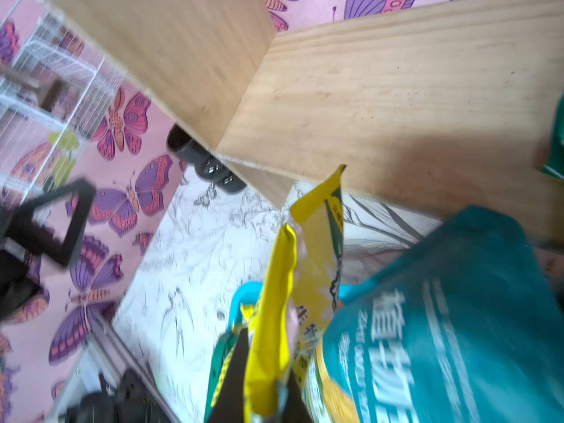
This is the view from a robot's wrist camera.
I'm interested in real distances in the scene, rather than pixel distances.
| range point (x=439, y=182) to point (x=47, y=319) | 844 mm. |
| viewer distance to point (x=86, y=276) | 603 mm. |
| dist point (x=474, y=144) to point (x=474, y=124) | 17 mm. |
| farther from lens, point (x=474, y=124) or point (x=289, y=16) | Point (x=289, y=16). |
